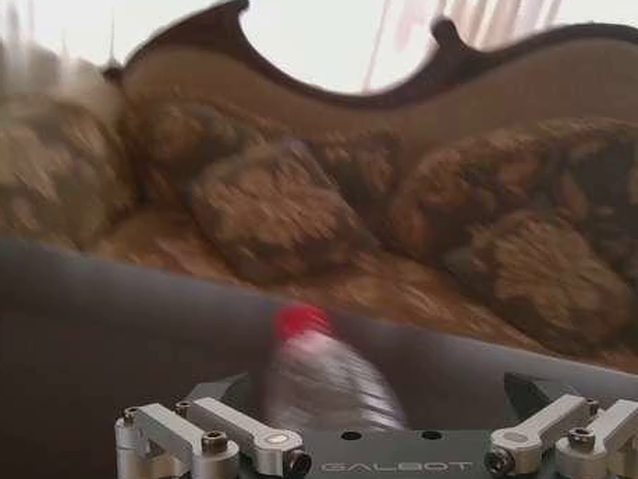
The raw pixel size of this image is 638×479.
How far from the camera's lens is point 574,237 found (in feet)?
4.358

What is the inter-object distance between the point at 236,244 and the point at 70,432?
0.919 m

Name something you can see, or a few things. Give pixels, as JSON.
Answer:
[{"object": "bottle", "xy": [322, 378]}]

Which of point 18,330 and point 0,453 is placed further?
point 18,330

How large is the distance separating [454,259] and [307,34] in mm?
1168

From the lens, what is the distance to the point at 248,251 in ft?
3.882

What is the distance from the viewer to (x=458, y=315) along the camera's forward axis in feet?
3.919

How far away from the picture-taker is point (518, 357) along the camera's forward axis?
42.8cm

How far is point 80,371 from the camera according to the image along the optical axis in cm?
32.0

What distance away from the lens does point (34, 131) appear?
1.146 meters

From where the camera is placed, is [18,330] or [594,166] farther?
[594,166]

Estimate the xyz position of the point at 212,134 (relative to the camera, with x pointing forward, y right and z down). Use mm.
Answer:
(1363, -258, -256)

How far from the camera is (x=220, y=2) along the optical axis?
1.498 m

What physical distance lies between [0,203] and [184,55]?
0.738 m

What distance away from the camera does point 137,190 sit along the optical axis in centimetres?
136.9

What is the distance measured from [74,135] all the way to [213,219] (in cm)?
34.4

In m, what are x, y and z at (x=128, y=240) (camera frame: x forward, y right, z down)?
(1.210, -0.410, 0.002)

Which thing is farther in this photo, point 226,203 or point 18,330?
point 226,203
